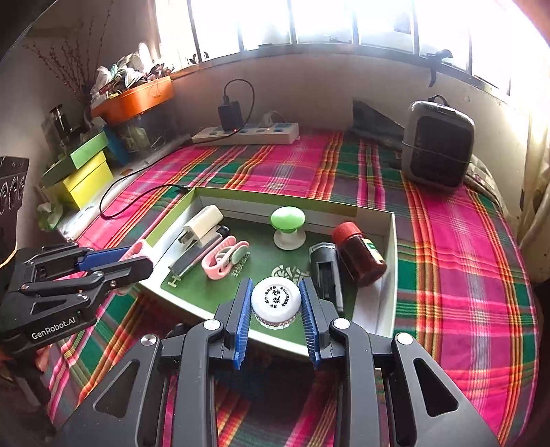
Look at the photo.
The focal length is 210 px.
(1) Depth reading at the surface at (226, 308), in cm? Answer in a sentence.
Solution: It's about 9.0 centimeters away.
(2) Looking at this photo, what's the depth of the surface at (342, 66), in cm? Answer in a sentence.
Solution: I'd estimate 34.0 centimeters.
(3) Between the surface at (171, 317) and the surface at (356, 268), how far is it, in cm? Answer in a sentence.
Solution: I'd say 17.6 centimeters.
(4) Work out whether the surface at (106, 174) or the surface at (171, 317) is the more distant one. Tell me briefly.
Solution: The surface at (106, 174), I'd say.
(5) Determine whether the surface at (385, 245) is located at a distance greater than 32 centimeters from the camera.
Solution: no
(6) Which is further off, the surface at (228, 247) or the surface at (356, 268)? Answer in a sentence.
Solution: The surface at (228, 247) sits farther back.
